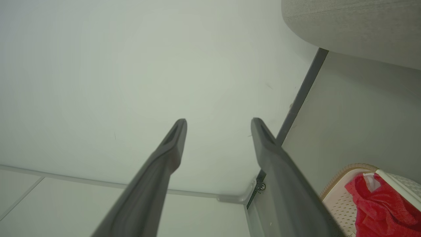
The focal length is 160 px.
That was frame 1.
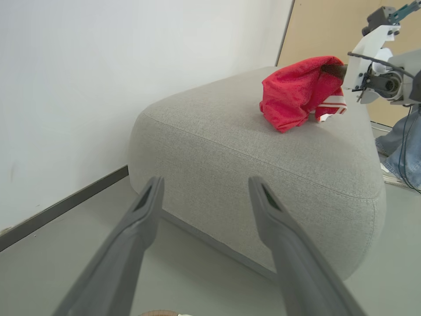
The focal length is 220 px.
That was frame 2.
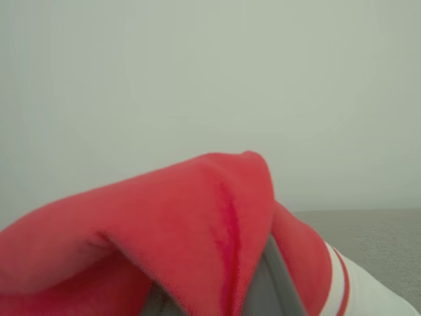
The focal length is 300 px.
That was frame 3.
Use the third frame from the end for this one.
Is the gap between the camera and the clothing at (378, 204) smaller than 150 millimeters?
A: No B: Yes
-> A
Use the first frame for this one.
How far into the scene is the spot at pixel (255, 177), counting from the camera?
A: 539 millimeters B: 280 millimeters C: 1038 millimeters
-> C
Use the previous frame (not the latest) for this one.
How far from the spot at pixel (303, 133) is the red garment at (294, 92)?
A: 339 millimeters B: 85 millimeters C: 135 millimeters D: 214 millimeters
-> B
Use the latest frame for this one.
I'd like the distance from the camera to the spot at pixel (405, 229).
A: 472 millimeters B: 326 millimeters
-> A
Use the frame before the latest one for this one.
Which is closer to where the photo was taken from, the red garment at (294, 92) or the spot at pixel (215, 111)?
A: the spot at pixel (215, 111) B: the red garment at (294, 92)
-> B
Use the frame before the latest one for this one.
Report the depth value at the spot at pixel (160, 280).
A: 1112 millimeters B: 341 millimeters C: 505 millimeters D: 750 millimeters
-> C
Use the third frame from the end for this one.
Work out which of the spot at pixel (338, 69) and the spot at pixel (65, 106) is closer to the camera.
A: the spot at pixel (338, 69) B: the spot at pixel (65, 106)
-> A
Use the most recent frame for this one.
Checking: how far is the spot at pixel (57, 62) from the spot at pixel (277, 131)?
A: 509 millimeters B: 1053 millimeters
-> A
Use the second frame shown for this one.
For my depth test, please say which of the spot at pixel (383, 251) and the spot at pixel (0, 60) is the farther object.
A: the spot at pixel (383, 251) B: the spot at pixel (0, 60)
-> A
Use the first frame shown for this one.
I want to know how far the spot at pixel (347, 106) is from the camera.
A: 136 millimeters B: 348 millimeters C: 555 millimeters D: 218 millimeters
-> C
